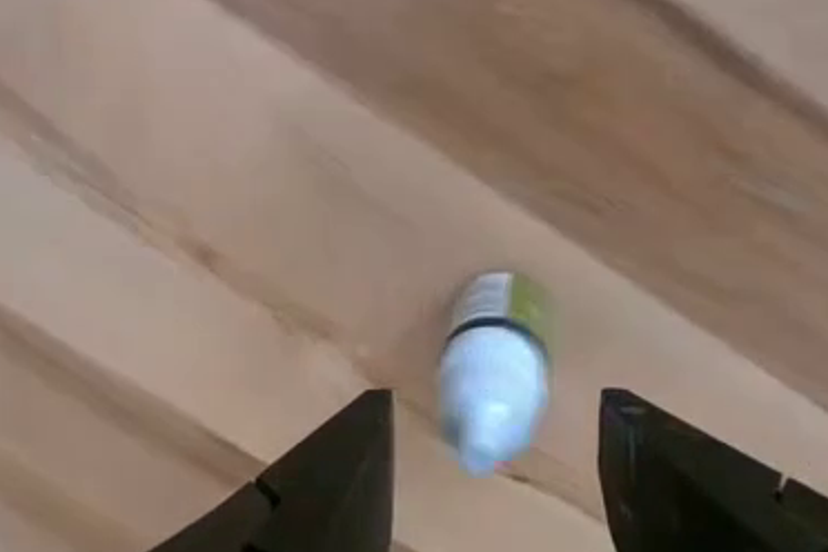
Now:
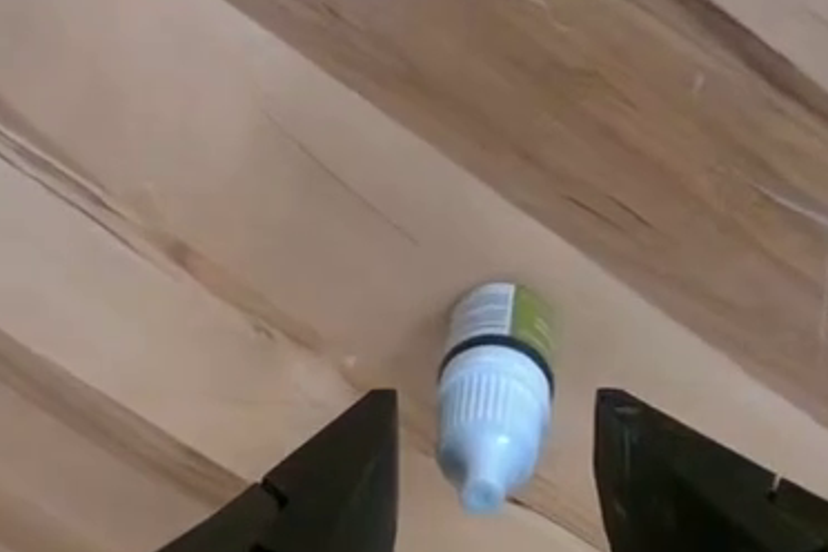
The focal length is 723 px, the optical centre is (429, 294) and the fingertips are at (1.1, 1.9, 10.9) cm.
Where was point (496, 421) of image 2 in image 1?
[493, 393]
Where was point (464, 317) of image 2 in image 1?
[464, 303]
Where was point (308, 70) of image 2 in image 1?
[317, 82]
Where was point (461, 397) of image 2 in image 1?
[461, 374]
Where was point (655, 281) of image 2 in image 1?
[643, 267]
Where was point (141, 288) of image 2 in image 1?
[170, 288]
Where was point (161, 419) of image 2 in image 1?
[189, 408]
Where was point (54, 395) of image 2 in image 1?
[93, 389]
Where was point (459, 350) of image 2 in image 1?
[458, 332]
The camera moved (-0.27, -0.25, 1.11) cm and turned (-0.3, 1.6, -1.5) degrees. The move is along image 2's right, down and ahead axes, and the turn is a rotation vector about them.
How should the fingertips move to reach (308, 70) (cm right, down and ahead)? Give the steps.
In image 1: (317, 82)
Lens distortion: small
Corrected for the turn = (317, 82) rotated by (0.3, -1.6, 1.5) degrees = (302, 74)
Parallax in x = 302 - 308 = -6 px, too small to triangulate
Estimated depth ≈ 12.1 cm
Right of the camera = (x - centre x) × depth / focal length = (308 - 429) × 12.1 / 723 = -2.0 cm
Down from the camera = (y - centre y) × depth / focal length = (70 - 294) × 12.1 / 723 = -3.7 cm
Offset = (right, down, depth) - fingertips = (-2.0, -3.7, 12.1) - (1.1, 1.9, 10.9) = (-3.1, -5.6, 1.2) cm
Between the fingers? no
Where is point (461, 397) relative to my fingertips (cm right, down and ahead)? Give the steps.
In image 1: (461, 374)
Lens distortion: small
Corrected for the turn = (461, 374) rotated by (0.3, -1.6, 1.5) degrees = (439, 371)
Parallax in y = 371 - 397 = -26 px
Pixels from centre = 371 - 294 = 77 px
Depth = (focal length × move down - pixels from centre × move ahead) / parallax = (723 × (-0.25) - 77 × 1.11) / (-26) = (-180.75 - 85.47) / (-26) = -266.22 / (-26) = 10.2 cm
Right of the camera = (x - centre x) × depth / focal length = (461 - 429) × 10.2 / 723 = 0.5 cm
Down from the camera = (y - centre y) × depth / focal length = (397 - 294) × 10.2 / 723 = 1.5 cm
Offset = (right, down, depth) - fingertips = (0.5, 1.5, 10.2) - (1.1, 1.9, 10.9) = (-0.6, -0.4, -0.7) cm
Between the fingers? yes
